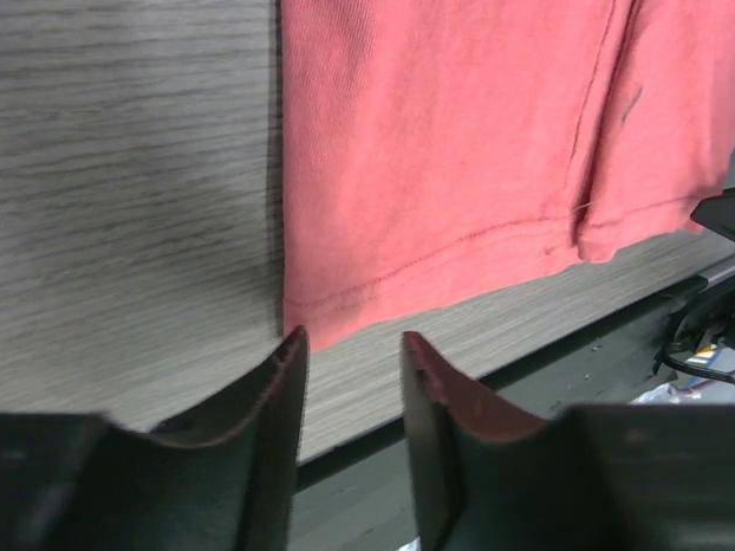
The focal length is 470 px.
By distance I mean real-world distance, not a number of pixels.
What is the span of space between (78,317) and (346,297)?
8.1 centimetres

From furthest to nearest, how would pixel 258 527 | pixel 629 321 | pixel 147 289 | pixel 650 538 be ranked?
pixel 629 321 → pixel 147 289 → pixel 258 527 → pixel 650 538

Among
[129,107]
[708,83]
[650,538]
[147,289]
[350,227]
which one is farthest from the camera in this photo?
[708,83]

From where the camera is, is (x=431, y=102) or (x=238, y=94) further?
(x=431, y=102)

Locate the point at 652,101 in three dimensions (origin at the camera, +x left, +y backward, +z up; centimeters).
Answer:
(-12.6, -20.4, 7.7)

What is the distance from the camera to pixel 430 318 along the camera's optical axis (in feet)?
0.673

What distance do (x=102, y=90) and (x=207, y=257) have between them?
0.164ft

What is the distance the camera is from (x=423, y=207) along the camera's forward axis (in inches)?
6.68

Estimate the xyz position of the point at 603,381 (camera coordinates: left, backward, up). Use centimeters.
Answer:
(-17.6, -34.3, -7.9)

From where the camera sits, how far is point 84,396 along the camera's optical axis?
0.136 m

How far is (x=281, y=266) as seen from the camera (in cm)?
15.1

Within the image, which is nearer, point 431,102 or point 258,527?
point 258,527

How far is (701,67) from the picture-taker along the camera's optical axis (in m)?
0.203

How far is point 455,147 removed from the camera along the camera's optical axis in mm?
164

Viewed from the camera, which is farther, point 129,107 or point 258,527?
point 129,107

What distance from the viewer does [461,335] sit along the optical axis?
0.222 m

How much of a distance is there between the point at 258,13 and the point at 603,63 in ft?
0.458

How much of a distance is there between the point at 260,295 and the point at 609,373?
29.2cm

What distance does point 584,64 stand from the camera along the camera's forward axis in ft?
0.582

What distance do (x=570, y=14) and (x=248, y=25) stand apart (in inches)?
4.56

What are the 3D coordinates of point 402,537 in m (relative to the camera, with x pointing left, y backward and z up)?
(-0.022, -0.291, -0.166)

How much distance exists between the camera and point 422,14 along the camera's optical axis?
0.438 ft
